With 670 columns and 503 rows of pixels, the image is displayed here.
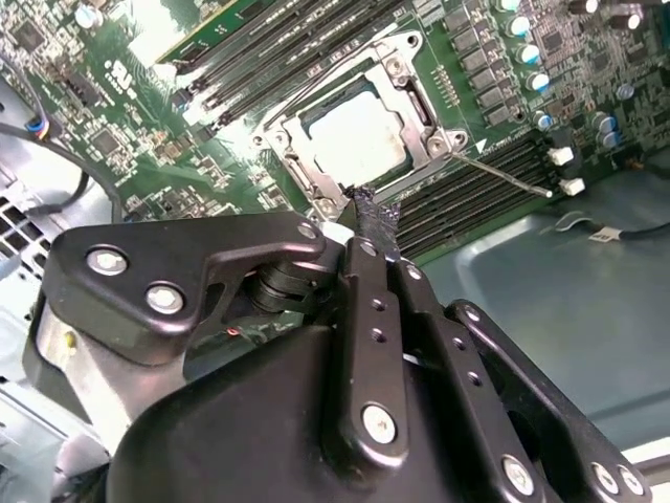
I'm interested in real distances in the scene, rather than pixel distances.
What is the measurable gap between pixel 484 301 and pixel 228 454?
18.6cm

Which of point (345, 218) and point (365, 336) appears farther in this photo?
point (345, 218)

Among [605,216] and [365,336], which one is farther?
[605,216]

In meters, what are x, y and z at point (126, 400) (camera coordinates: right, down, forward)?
(-0.032, 0.023, 0.064)

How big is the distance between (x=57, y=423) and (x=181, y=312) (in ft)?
0.74

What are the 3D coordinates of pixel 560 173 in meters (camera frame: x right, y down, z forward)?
(0.120, -0.040, 0.218)

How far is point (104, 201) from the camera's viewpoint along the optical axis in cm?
26.5

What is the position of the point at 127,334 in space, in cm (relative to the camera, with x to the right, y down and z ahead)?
(-3.3, 1.4, 6.7)

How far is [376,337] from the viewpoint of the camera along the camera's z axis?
0.274ft

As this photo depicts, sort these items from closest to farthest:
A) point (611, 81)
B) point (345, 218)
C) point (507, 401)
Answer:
point (507, 401) < point (345, 218) < point (611, 81)

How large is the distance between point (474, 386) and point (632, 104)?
0.687 feet

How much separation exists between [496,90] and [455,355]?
0.17 meters

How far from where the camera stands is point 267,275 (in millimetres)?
106

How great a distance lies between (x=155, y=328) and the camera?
6.6cm

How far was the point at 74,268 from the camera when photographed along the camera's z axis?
6.7cm

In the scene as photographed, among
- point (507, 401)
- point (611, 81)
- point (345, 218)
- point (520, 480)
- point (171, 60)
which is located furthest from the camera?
point (611, 81)

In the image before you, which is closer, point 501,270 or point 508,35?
point 508,35

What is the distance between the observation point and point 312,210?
0.812ft

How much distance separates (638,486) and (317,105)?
0.19 m

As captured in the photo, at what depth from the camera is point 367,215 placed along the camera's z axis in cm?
15.2

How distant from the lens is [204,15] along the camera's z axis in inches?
7.79

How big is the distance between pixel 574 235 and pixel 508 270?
3.8 cm

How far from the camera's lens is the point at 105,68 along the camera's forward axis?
21.1 centimetres
